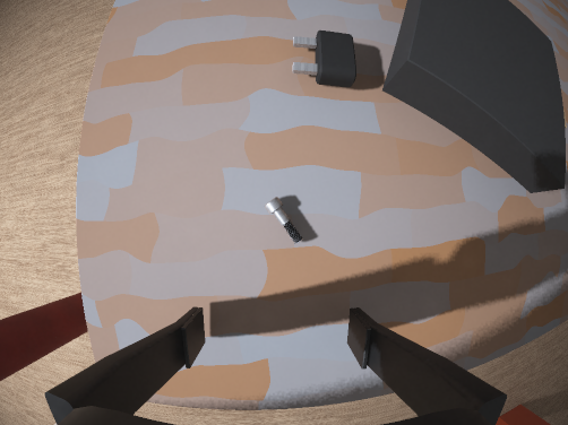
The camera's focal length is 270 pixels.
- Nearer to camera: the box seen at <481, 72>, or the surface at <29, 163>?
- the box seen at <481, 72>
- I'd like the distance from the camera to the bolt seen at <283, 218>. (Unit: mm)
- 144 millimetres
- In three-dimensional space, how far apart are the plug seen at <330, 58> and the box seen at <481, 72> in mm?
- 101 millimetres
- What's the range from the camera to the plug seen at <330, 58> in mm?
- 140 millimetres
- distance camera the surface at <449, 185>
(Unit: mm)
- 159 millimetres
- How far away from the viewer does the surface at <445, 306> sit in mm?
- 155 millimetres
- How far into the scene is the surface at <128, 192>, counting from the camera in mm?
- 148 millimetres
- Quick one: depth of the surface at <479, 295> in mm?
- 157 millimetres
